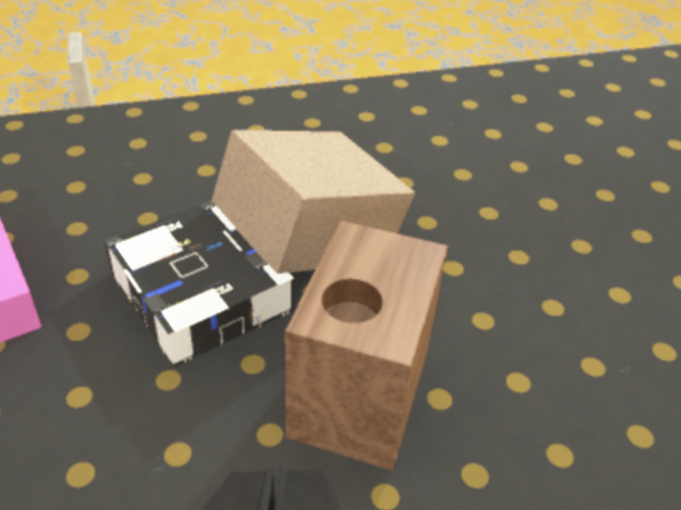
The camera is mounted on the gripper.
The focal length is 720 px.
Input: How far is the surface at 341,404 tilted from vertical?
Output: 0 deg
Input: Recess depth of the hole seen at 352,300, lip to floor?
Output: 1.5cm
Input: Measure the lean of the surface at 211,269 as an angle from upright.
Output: 90 deg
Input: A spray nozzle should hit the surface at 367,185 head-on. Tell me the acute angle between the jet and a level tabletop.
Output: 70 deg
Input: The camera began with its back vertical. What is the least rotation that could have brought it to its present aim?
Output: 43 deg
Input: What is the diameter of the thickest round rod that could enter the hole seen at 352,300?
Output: 2.7cm
